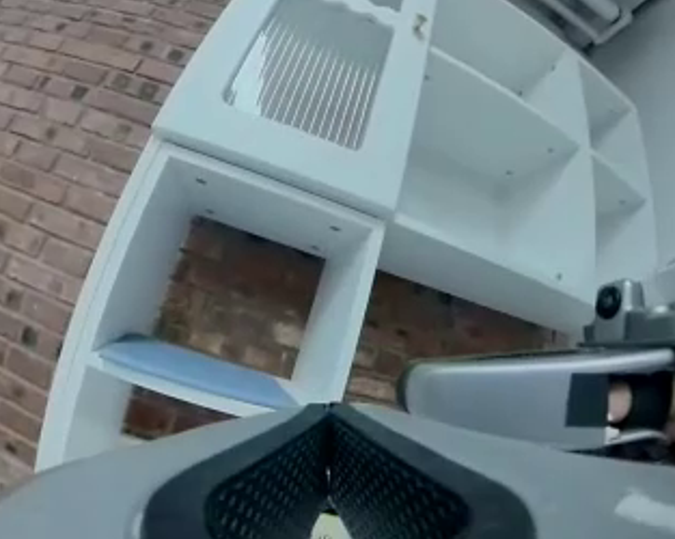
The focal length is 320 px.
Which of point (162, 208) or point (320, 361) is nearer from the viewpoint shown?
point (162, 208)

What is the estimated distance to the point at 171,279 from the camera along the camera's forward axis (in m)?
0.594

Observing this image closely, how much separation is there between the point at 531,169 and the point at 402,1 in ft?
1.536

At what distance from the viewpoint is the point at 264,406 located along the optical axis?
13.07 inches

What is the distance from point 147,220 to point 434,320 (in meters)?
0.624

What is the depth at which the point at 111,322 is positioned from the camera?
32.1cm

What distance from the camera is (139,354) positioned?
0.334 metres

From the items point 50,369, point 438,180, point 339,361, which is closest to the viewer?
point 339,361

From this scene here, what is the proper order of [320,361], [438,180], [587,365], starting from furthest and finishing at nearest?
[438,180] > [320,361] > [587,365]

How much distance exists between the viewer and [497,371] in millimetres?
105

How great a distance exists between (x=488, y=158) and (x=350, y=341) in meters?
0.577

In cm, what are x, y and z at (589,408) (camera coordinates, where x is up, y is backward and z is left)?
(-4.9, -9.2, -8.6)

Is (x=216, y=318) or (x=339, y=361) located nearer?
(x=339, y=361)

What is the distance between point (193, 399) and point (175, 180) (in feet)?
0.879

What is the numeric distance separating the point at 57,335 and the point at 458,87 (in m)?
0.896

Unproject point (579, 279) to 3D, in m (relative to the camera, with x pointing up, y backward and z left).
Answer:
(-0.023, -0.511, -0.433)

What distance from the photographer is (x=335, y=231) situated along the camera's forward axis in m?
0.440

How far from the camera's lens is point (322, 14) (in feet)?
1.336

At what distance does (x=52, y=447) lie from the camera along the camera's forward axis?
0.833 ft

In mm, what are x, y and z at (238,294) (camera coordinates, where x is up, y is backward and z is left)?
(-50, -628, 195)

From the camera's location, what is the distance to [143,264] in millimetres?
371

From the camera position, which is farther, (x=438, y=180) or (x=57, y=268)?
(x=438, y=180)

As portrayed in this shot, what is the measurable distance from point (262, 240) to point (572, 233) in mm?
616
